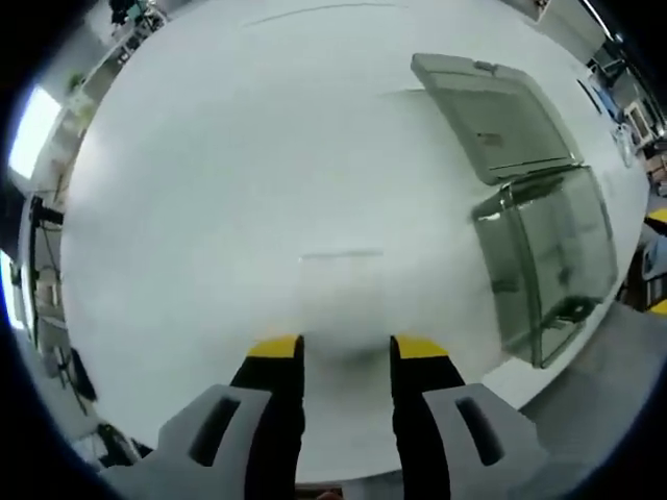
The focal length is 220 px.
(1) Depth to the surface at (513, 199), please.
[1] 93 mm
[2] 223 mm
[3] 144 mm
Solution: [1]
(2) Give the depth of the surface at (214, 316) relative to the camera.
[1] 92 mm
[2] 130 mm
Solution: [2]
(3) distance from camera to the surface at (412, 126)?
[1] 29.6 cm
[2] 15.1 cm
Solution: [2]
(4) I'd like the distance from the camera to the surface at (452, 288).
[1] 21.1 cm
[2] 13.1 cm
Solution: [2]
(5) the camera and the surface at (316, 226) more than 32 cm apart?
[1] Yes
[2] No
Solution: [2]
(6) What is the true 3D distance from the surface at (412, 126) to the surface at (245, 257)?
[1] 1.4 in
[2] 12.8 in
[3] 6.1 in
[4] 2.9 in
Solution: [3]
